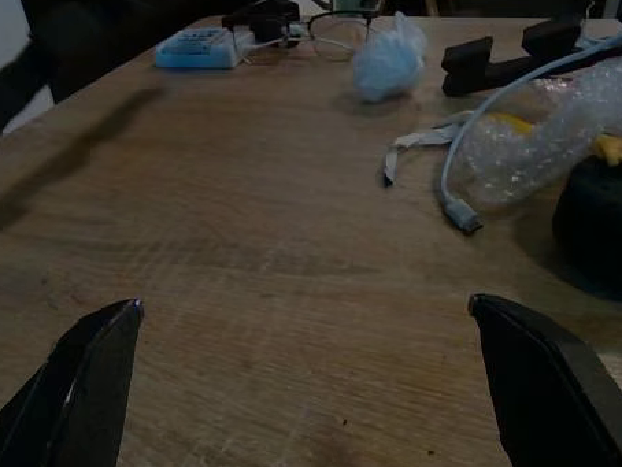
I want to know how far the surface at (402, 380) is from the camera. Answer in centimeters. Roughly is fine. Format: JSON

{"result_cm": 19}

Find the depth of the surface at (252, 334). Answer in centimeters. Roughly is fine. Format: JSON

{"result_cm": 22}

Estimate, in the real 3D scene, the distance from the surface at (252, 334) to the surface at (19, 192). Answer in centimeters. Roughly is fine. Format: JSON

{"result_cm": 21}

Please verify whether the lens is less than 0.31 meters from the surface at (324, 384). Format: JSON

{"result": true}

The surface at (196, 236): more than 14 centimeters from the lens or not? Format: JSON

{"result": true}

